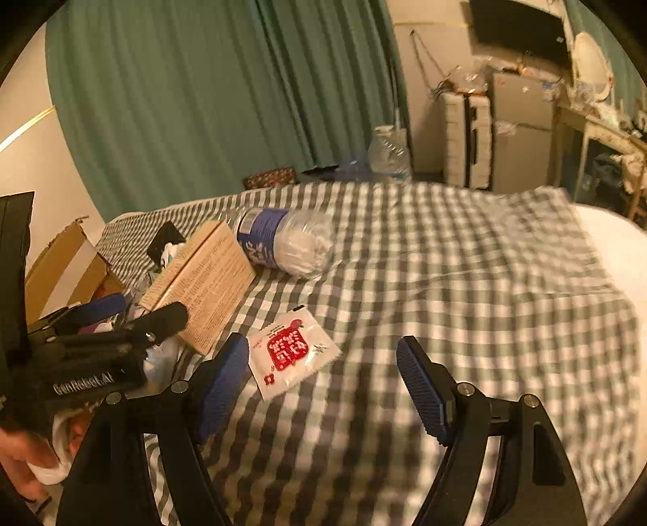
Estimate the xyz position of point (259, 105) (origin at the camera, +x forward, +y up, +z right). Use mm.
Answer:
(1394, 1127, -441)

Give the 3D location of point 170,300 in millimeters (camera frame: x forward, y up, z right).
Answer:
(159, -22, -114)

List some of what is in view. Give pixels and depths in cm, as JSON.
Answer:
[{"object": "checked bed", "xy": [465, 283], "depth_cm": 16.3}, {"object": "red-printed sachet", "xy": [292, 351], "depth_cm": 16.9}]

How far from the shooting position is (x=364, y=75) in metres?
1.319

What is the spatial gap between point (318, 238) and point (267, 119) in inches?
67.03

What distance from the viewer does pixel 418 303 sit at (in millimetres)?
166

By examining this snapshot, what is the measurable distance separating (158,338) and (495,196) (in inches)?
13.98

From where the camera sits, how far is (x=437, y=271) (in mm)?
190

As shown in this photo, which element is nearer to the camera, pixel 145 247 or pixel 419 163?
pixel 145 247

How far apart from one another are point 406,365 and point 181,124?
130.1 cm

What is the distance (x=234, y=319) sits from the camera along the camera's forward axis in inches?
8.32

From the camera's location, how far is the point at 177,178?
952 mm

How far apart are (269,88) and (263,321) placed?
1.860 metres

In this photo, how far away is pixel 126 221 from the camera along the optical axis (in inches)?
20.51

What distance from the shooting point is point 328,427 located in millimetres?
128

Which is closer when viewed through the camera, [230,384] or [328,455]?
[230,384]

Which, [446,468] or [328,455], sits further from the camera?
[328,455]

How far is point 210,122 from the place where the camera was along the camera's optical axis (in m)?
1.068
